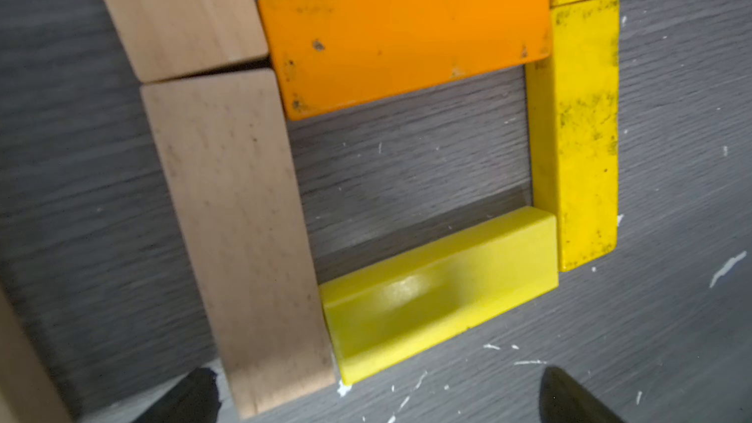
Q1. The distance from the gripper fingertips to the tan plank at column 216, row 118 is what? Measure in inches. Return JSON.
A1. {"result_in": 3.1}

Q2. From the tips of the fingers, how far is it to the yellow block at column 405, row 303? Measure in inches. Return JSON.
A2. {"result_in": 1.0}

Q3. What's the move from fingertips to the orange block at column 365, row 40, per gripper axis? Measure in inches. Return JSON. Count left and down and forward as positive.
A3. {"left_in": 0.0, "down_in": -3.3, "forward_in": 1.4}

